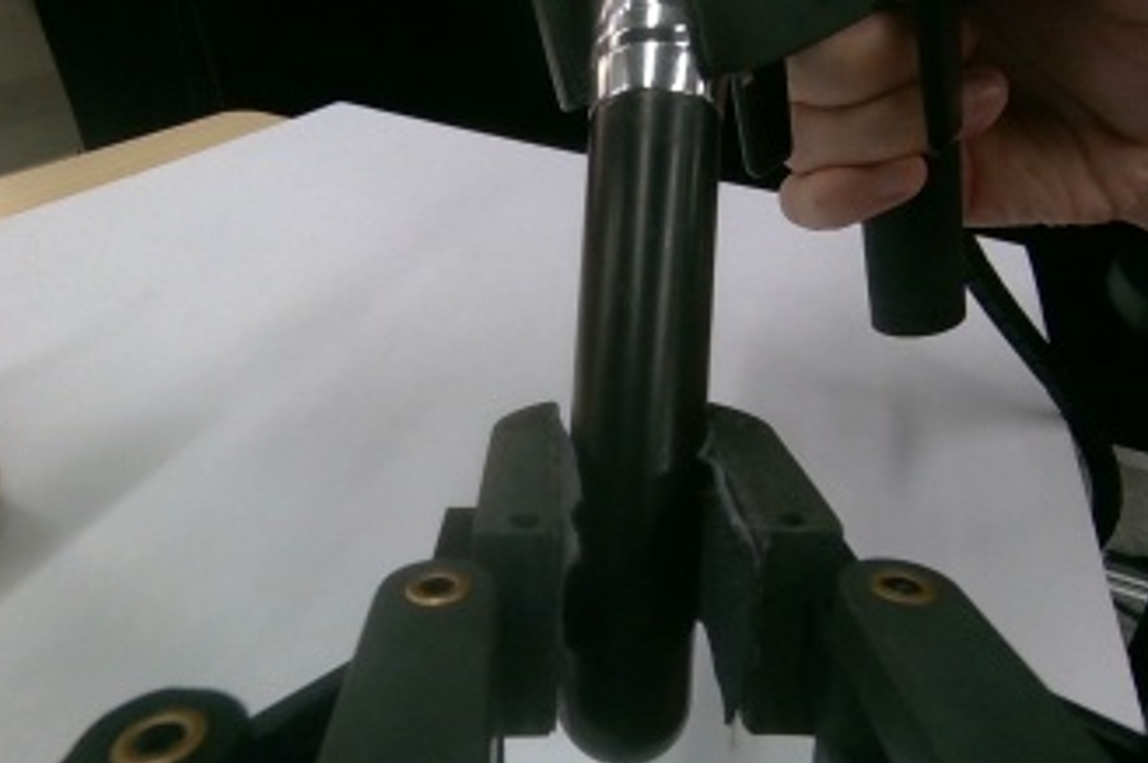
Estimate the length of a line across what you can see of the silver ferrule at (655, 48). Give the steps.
Real size ≈ 1.1 cm
Edges: (593, 53), (690, 46)
Apparent size = √((690 − 593)² + (53 − 46)²) = 97 px
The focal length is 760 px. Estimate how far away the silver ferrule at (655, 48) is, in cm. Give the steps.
Depth = focal length × real size / apparent size = 760 × 1.1 / 97 = 8.6 cm
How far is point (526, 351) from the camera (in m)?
0.320
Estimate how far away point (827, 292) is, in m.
0.393
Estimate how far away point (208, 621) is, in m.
0.197
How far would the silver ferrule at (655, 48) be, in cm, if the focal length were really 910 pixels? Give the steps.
Depth = focal length × real size / apparent size = 910 × 1.1 / 97 = 10.3 cm
